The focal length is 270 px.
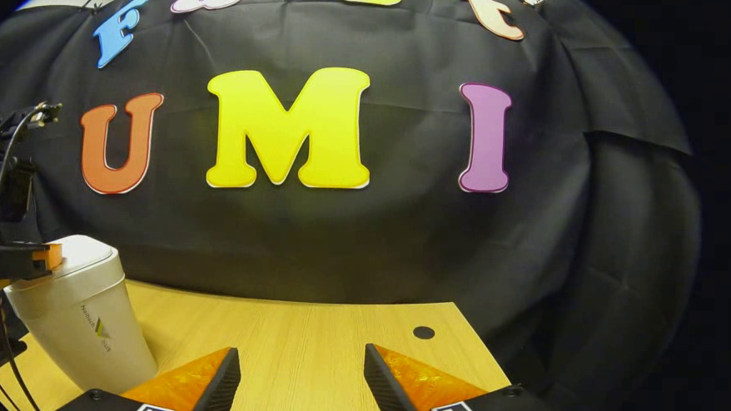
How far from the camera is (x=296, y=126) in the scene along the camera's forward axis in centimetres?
54.6

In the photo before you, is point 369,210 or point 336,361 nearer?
point 336,361

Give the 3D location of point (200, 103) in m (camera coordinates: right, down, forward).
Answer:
(-0.370, -0.293, 0.505)

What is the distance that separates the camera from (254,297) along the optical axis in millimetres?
619

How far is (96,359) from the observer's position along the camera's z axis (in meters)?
0.166

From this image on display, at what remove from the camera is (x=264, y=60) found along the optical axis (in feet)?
1.706

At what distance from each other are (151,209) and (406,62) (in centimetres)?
76.6

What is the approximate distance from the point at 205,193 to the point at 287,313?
392 mm

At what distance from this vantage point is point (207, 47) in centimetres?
48.8

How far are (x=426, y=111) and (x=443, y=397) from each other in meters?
0.616

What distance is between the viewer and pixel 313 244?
1.975ft

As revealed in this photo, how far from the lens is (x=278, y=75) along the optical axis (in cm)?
53.0

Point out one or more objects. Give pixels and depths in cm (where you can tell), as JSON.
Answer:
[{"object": "light wooden desk", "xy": [310, 358], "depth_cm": 44.3}, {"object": "desktop garbage bin", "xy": [77, 316]}]

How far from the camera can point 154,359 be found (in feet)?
1.031

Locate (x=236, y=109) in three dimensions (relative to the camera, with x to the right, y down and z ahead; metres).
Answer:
(-0.275, -0.259, 0.521)

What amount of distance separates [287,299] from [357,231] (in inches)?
10.88

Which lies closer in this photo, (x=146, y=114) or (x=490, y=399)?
(x=490, y=399)

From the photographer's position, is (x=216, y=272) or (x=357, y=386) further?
(x=216, y=272)
